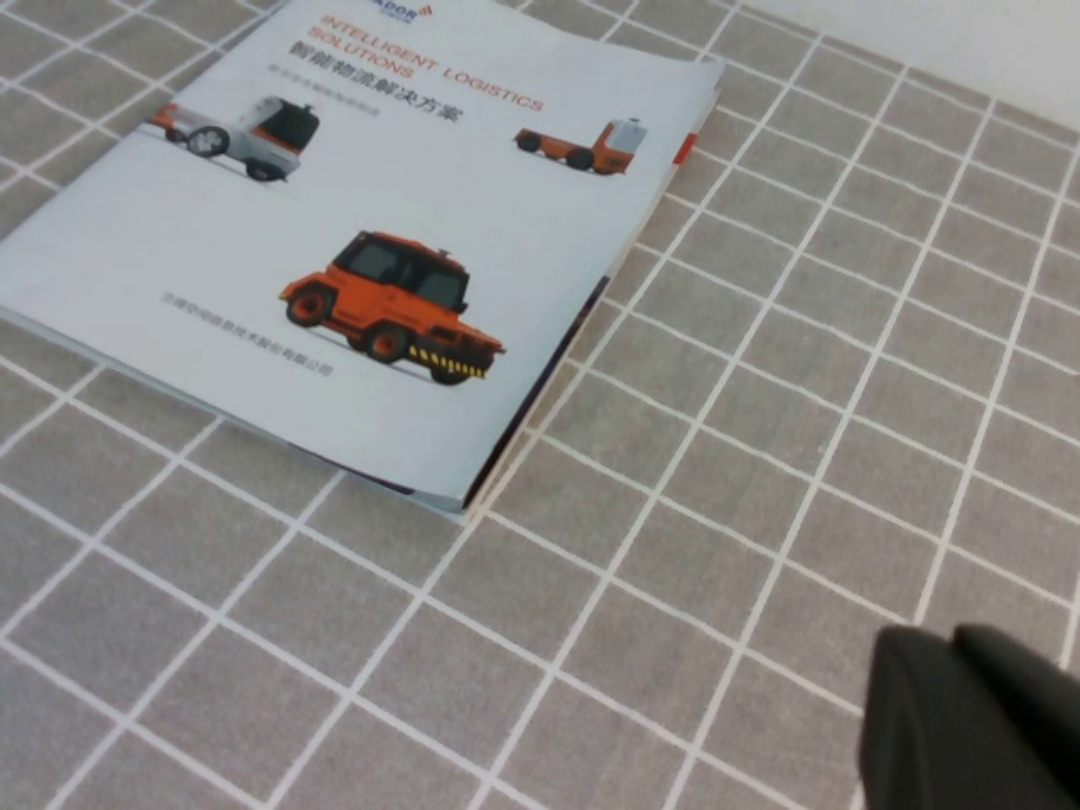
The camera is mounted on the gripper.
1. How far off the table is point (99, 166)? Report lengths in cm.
approximately 0.0 cm
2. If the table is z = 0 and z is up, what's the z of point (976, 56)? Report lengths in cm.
approximately 1.7 cm
